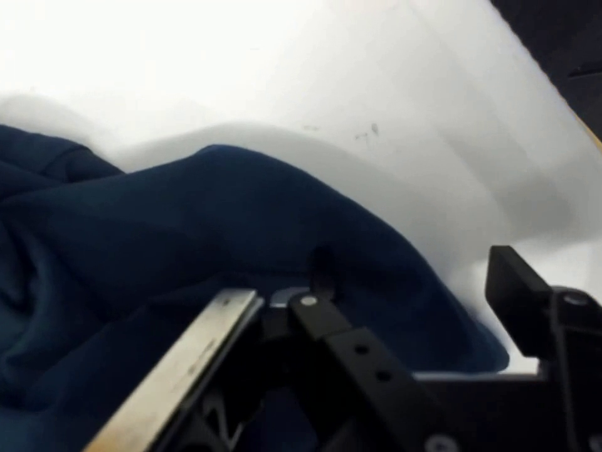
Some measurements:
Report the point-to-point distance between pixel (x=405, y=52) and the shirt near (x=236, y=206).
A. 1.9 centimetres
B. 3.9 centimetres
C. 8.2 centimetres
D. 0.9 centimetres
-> C
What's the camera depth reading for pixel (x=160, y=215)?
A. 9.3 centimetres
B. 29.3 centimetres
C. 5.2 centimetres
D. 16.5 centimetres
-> D
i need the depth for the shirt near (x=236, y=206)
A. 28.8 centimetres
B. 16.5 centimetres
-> B
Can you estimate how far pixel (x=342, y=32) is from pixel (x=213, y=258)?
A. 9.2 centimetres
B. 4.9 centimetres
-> A
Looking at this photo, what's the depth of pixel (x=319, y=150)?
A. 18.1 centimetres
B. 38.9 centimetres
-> A
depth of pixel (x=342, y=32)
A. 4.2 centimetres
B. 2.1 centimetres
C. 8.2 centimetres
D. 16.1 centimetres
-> D
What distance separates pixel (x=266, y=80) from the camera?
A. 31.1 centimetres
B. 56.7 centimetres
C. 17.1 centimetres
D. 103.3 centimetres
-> C
